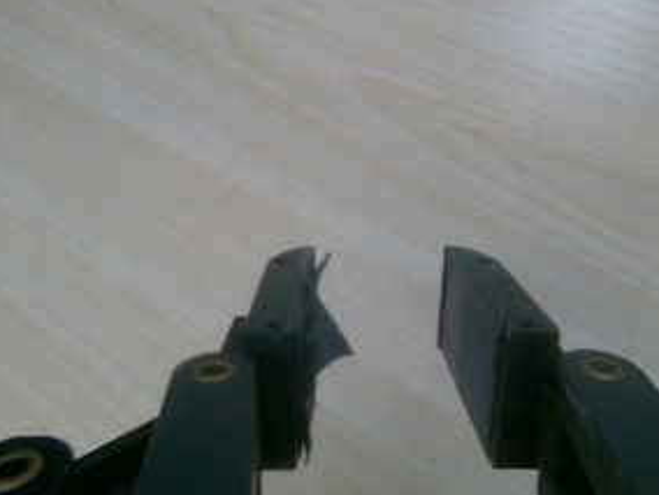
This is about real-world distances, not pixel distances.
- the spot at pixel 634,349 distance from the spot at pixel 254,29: 0.20 metres.
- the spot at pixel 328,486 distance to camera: 0.15 metres.
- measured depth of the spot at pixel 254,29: 0.23 metres.
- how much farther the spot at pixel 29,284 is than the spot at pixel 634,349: 0.04 metres.
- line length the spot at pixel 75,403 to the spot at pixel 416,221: 0.13 metres.
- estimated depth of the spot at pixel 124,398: 0.17 metres.
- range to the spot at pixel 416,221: 0.18 metres.
